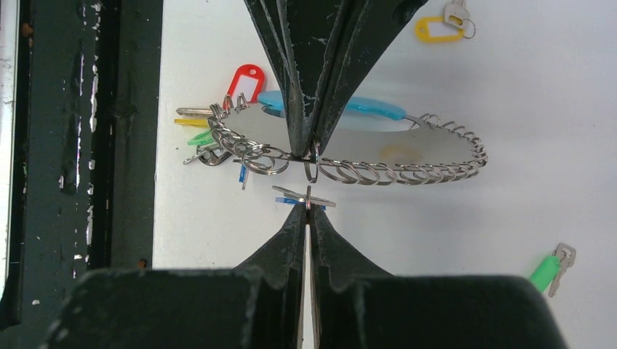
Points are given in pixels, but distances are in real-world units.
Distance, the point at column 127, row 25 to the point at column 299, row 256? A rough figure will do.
approx. 245 mm
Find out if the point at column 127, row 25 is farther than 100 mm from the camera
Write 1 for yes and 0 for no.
1
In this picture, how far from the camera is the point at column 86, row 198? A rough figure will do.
approx. 219 mm
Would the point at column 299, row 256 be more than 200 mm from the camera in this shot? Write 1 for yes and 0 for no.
0
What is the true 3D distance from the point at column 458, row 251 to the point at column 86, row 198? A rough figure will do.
approx. 303 mm
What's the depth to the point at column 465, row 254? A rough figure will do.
approx. 282 mm
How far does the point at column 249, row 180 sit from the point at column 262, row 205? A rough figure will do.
approx. 22 mm
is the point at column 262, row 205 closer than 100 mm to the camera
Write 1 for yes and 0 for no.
0
